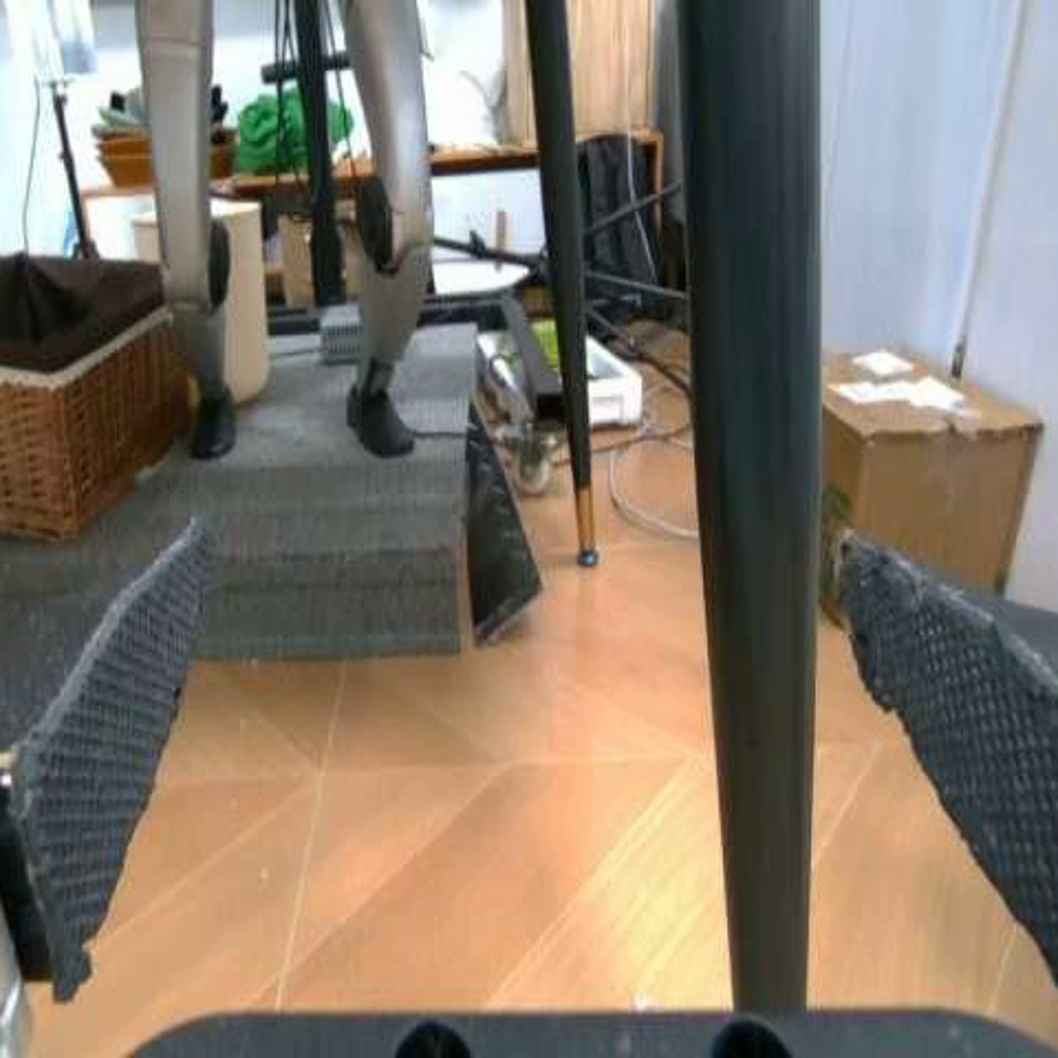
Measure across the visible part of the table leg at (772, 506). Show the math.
Actual span: about 4.4 cm
Edge pixels: (699, 507), (818, 506)
Span in the image = sqrt((818 - 699)^2 + (507 - 506)^2) = 119 px
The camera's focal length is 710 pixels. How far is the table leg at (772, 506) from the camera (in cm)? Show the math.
Distance from the camera = focal length * actual span / span in the image = 710 * 4.4 / 119 = 26.3 cm
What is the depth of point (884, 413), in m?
0.861
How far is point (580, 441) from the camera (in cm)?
98.6
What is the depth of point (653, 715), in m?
0.795
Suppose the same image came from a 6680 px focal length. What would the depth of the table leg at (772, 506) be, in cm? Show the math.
Distance from the camera = focal length * actual span / span in the image = 6680 * 4.4 / 119 = 247.0 cm
